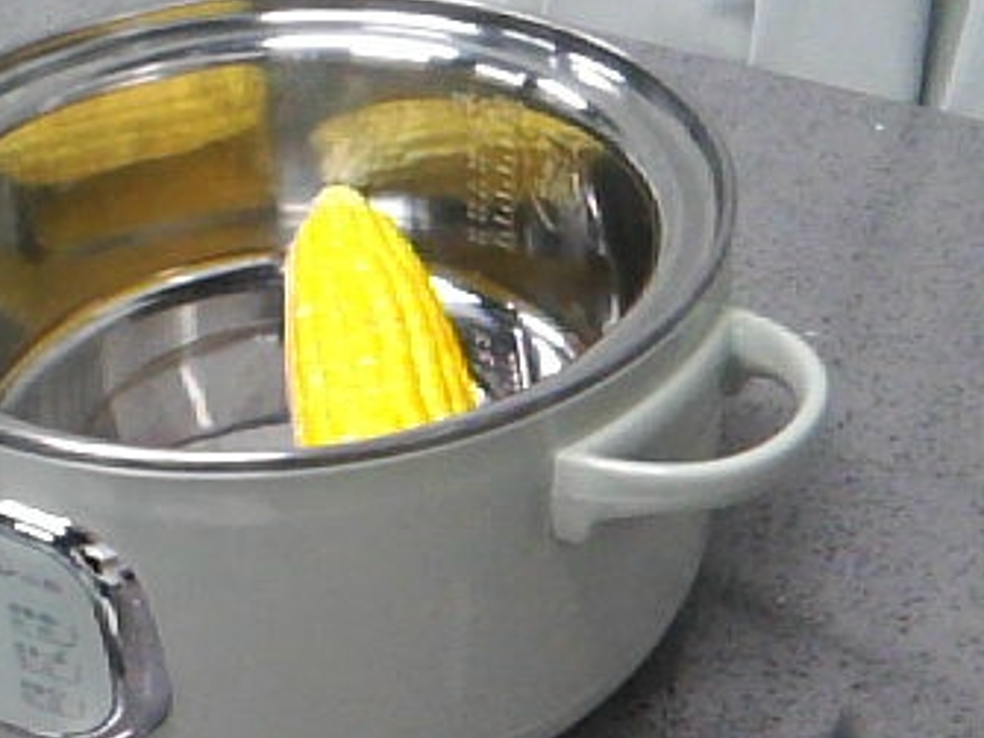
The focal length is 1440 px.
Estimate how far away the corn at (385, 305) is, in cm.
41.5
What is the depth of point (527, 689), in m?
0.347
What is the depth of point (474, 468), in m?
0.299
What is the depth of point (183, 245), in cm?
47.7
